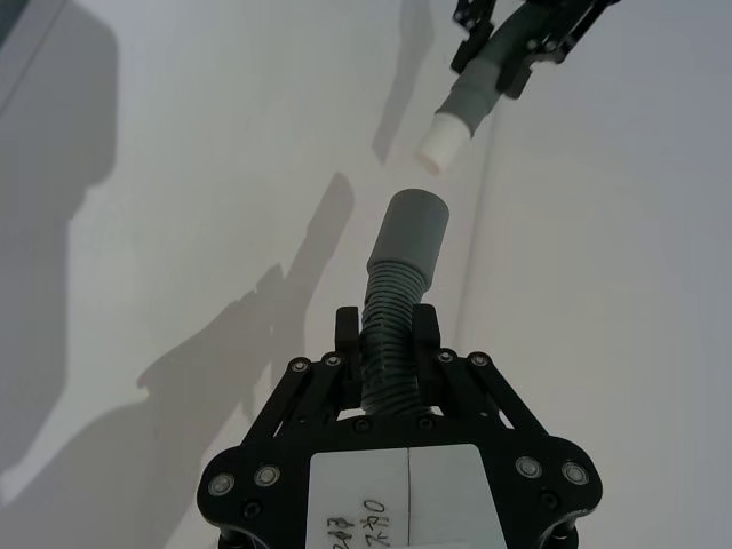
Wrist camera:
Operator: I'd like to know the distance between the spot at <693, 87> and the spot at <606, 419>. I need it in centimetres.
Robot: 44.5 centimeters.
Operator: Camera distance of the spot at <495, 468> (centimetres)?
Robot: 10.5 centimeters.
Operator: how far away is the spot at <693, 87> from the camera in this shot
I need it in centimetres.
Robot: 58.3 centimeters.
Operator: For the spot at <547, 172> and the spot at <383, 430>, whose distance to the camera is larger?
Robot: The spot at <547, 172>.
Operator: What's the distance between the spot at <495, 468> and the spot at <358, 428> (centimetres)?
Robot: 3.5 centimeters.
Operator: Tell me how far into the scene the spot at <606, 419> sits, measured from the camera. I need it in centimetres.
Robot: 52.5 centimeters.
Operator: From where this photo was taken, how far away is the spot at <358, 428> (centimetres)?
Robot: 11.8 centimeters.
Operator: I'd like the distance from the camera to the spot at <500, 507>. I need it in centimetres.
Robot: 9.7 centimeters.
